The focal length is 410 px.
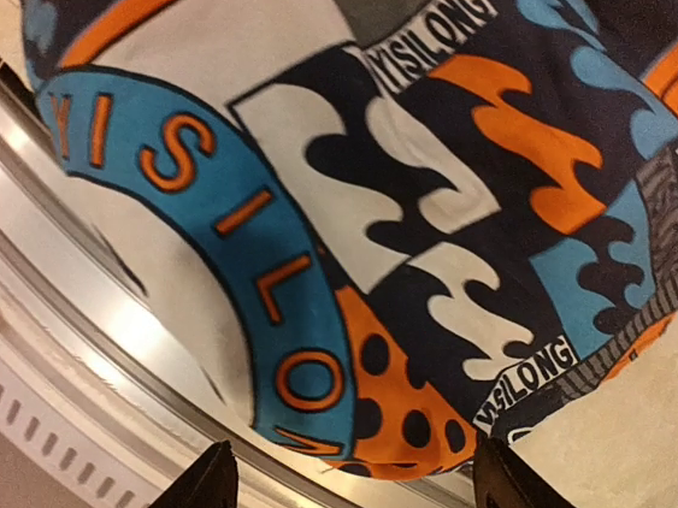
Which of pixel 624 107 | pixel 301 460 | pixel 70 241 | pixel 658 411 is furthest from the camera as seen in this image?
pixel 658 411

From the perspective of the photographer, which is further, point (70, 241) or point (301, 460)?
point (301, 460)

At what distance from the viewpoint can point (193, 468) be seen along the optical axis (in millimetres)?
78

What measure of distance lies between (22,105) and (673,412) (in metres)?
0.381

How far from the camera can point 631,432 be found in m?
0.182

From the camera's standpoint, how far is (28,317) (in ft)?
0.445

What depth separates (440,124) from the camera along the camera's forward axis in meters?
0.119

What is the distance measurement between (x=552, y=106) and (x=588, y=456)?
186 millimetres

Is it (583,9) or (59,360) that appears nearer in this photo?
(583,9)

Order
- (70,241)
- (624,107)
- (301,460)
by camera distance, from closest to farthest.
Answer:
(624,107) → (70,241) → (301,460)

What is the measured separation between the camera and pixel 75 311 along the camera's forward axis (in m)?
0.138

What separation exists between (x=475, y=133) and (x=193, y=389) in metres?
0.137

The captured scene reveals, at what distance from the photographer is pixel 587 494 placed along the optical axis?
0.602 ft

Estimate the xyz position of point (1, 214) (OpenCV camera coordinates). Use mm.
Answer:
(-139, -16, 129)

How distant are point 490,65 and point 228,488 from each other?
139 millimetres

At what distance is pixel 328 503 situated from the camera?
0.530 feet

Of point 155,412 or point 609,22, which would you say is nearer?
point 609,22

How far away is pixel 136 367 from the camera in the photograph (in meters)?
0.144

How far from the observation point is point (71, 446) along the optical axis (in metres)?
0.144

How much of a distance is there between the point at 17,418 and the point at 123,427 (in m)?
0.058

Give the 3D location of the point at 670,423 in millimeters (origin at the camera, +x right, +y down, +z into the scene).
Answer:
(210, 109, 187)

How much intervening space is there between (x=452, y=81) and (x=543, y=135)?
0.033m

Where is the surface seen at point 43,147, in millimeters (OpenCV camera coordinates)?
(-117, -42, 130)
